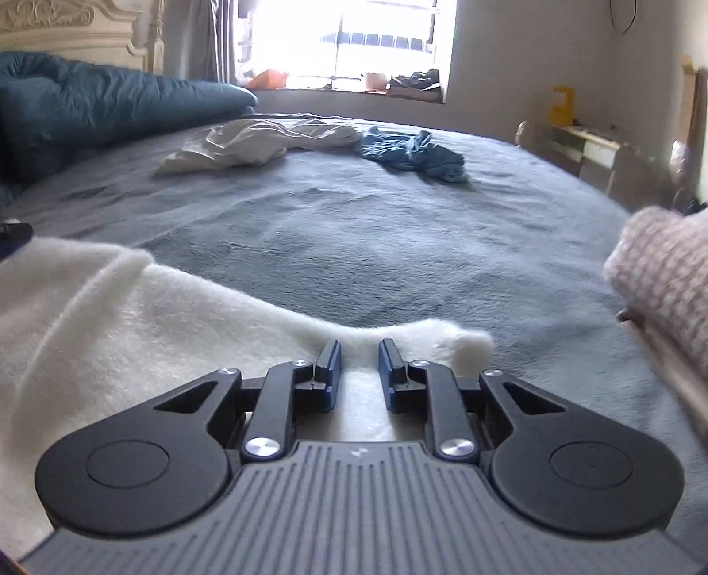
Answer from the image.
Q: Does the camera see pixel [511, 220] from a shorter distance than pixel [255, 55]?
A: Yes.
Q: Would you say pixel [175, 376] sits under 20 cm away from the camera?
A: Yes.
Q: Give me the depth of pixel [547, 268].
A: About 30 cm.
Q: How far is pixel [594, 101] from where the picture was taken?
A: About 156 cm.
